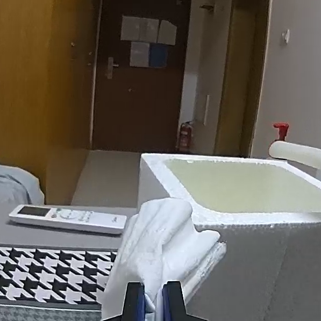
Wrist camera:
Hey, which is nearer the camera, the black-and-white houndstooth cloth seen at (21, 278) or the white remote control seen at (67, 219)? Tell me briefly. Going with the black-and-white houndstooth cloth.
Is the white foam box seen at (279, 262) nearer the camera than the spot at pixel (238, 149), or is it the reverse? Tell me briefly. The white foam box seen at (279, 262), it seems.
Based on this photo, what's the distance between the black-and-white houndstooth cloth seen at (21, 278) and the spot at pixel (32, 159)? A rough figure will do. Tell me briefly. ~1.1 meters
